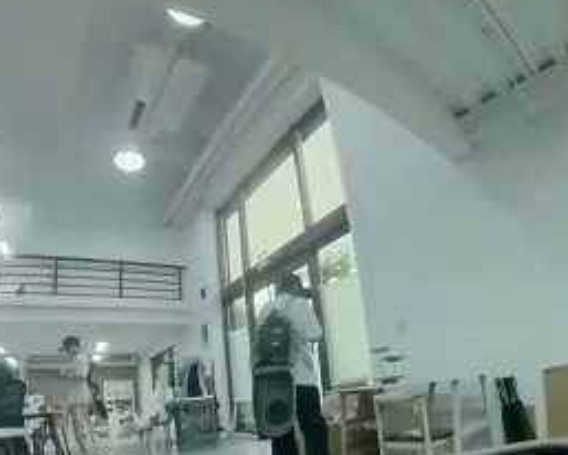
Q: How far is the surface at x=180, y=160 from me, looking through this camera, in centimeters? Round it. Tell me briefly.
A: The distance from the camera to the surface at x=180, y=160 is 638 centimeters.
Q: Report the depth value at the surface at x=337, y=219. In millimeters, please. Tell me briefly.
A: The surface at x=337, y=219 has a depth from the camera of 3990 millimeters.
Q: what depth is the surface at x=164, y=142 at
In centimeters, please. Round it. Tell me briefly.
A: Relative to the camera, the surface at x=164, y=142 sits at a depth of 596 centimeters.
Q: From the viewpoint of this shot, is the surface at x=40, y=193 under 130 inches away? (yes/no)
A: No
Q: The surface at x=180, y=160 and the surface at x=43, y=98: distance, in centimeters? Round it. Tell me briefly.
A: The surface at x=180, y=160 and the surface at x=43, y=98 sit about 255 centimeters from each other.
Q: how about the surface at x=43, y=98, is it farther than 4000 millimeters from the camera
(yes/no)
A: Yes
